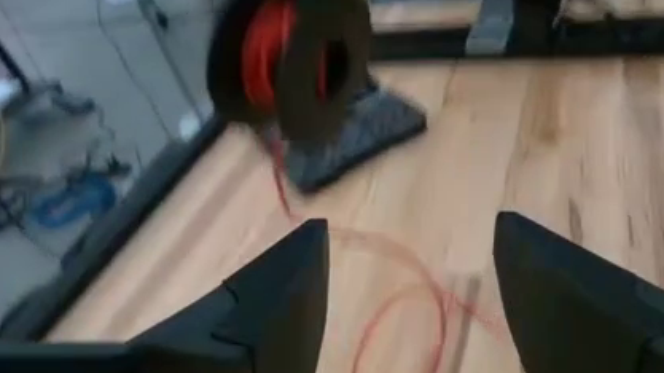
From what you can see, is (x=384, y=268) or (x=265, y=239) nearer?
(x=384, y=268)

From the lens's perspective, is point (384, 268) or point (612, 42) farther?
point (612, 42)

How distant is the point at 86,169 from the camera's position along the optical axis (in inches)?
90.23

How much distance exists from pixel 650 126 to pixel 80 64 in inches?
137.11

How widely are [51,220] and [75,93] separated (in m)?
1.17

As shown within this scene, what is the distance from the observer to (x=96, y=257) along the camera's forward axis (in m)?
0.53

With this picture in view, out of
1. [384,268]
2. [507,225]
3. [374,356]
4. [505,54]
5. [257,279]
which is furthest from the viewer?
[505,54]

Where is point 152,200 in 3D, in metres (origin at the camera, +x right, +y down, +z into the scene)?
(-0.197, 0.014, 0.585)

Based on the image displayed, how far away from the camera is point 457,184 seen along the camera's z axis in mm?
483

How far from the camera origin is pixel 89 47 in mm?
3507

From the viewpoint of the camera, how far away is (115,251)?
546 mm

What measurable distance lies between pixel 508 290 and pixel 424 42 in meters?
0.62

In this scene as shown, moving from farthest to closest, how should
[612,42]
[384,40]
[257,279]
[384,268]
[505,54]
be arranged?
1. [384,40]
2. [505,54]
3. [612,42]
4. [384,268]
5. [257,279]

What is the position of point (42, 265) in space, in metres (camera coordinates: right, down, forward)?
(-1.000, 0.269, 1.879)

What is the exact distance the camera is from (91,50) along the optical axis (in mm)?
3471

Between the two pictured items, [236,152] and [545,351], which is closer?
[545,351]

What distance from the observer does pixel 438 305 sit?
39.4 centimetres

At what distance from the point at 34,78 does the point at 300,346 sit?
329.8cm

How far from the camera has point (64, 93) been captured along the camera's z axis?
2.87 m

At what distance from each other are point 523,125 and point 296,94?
1.280 feet

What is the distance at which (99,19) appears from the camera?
12.911ft

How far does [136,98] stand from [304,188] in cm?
244.1

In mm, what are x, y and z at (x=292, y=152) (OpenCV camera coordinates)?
(-42, -38, 561)
